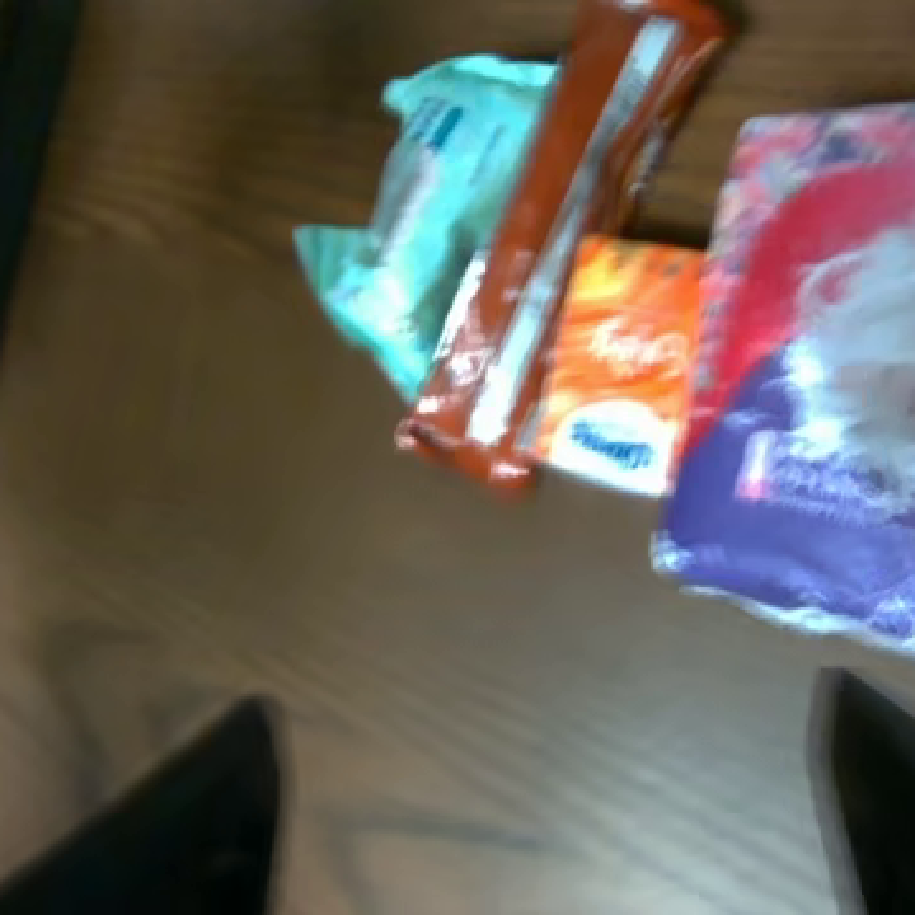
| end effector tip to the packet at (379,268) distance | 22 cm. |
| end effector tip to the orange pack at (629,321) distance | 17 cm. |
